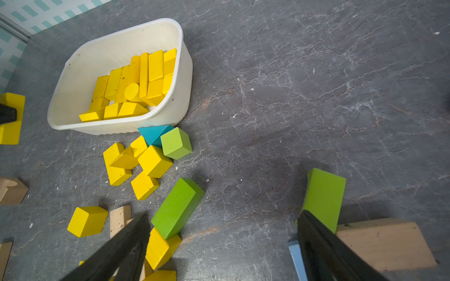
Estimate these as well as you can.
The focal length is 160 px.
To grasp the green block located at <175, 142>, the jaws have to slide left.
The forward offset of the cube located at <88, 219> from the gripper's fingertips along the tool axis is 8.4 centimeters.
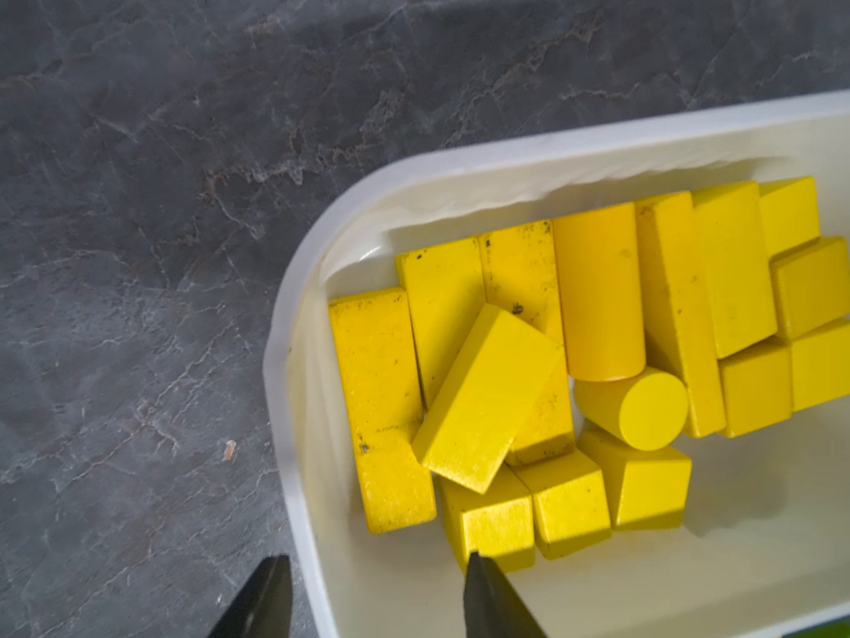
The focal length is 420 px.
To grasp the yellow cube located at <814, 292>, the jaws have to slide right.
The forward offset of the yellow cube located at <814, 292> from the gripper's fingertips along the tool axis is 9.0 centimeters.
